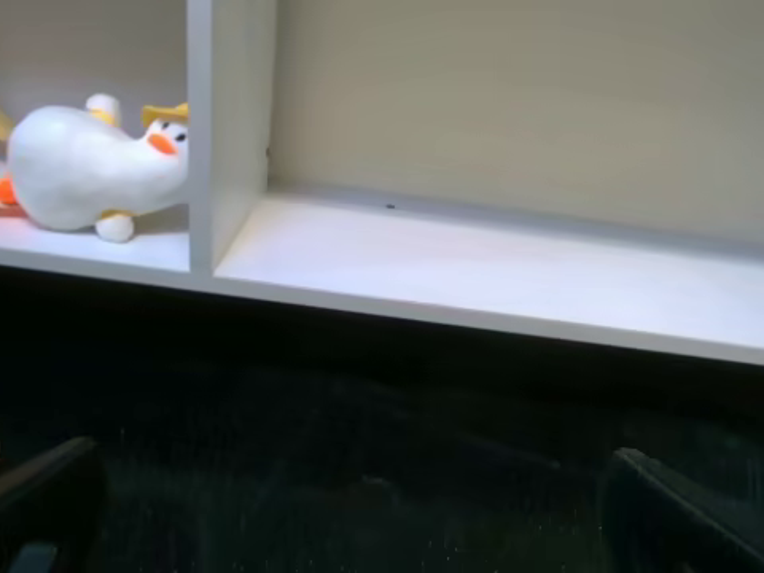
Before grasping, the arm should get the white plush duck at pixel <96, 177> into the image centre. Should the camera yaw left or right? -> Left.
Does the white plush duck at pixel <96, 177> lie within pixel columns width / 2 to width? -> No.
